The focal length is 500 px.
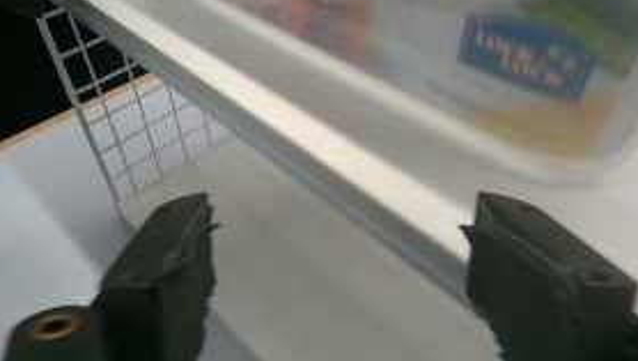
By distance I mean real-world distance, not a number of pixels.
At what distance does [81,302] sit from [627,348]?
1.127 ft

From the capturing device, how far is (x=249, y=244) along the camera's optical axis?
353 millimetres

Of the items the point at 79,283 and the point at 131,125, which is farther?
the point at 131,125

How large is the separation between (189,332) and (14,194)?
40.5 centimetres

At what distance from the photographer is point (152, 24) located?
0.630 feet

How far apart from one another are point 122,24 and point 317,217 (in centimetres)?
21.3

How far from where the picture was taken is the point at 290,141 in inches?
5.61

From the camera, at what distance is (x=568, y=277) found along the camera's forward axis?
0.236ft

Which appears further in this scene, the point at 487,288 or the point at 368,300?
the point at 368,300

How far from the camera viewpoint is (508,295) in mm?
84

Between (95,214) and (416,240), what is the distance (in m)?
0.338

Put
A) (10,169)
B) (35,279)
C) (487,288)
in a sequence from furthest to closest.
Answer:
(10,169)
(35,279)
(487,288)

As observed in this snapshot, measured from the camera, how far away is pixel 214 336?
0.319 m

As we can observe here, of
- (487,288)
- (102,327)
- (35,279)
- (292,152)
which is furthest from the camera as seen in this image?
(35,279)

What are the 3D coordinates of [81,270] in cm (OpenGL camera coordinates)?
(-17.4, -6.5, -35.4)

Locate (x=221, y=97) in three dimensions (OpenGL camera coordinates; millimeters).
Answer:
(-31, 26, -159)

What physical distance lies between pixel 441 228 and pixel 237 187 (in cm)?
30.0

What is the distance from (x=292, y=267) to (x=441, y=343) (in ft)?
0.353

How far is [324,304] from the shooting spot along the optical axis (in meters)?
0.319

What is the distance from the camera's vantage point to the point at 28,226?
1.256ft

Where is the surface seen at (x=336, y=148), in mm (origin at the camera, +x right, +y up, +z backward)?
(5, 9, -139)

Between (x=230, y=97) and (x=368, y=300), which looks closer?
(x=230, y=97)

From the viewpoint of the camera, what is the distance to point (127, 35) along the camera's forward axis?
0.632 feet
